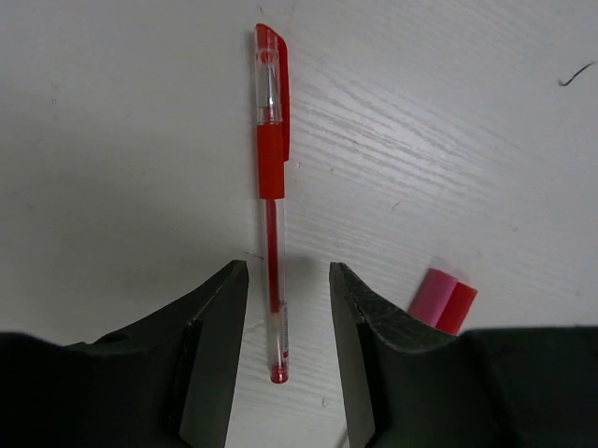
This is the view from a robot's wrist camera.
Ranking the spot at pixel (457, 423) and the spot at pixel (290, 429) by depth, the farther comes out as the spot at pixel (290, 429).
The actual distance between the spot at pixel (519, 184) and the spot at pixel (160, 290) is close to 6.8 inches.
The depth of the spot at pixel (94, 280) is 5.8 inches.
From the spot at pixel (457, 423) to the spot at pixel (395, 15) it is 6.3 inches.
The camera's distance to the spot at pixel (519, 184) comes out to 6.9 inches.
From the lens, the spot at pixel (395, 15) is about 5.9 inches away.
